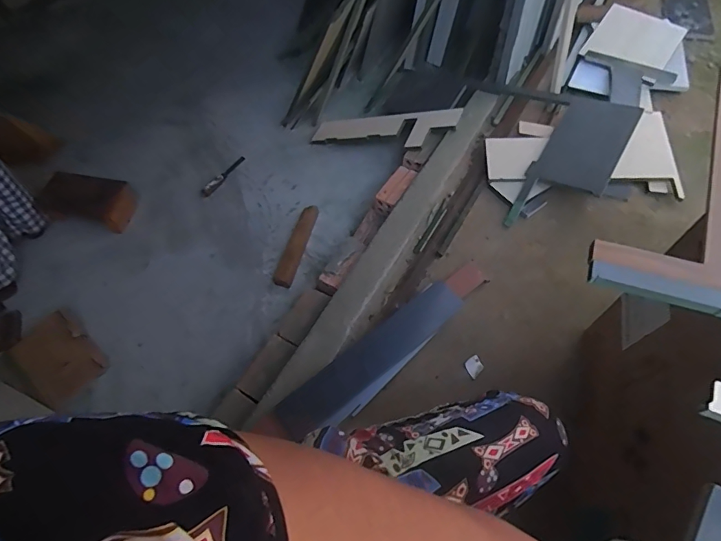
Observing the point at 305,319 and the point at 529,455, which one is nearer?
the point at 529,455

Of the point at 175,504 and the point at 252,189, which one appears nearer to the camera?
the point at 175,504

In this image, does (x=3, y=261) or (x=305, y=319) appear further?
(x=3, y=261)

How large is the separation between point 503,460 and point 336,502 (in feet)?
1.071

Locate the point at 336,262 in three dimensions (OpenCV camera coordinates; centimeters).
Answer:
(-7.2, -2.4, 128.7)

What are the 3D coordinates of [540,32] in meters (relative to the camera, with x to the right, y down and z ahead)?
(0.658, -0.872, 1.583)

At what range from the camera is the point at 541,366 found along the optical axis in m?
1.073

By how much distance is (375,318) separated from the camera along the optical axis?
1.186 m

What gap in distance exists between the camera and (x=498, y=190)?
4.493 feet

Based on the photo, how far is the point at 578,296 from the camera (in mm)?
1187

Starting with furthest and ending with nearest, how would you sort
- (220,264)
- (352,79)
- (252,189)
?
1. (352,79)
2. (252,189)
3. (220,264)

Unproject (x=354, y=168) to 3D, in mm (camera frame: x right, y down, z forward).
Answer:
(-24, -391, 1655)

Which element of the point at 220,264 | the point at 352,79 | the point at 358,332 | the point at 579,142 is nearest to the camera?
the point at 358,332

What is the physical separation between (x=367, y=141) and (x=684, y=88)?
3.811ft

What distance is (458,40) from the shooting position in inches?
75.79

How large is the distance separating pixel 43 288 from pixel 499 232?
158.2cm

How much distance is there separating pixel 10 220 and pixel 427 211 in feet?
4.853

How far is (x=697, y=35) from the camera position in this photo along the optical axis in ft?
5.775

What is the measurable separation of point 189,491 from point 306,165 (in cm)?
164.3

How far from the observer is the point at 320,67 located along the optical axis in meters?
1.584

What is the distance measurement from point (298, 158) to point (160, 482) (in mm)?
1694

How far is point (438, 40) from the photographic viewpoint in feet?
6.174

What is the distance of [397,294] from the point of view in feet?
3.916
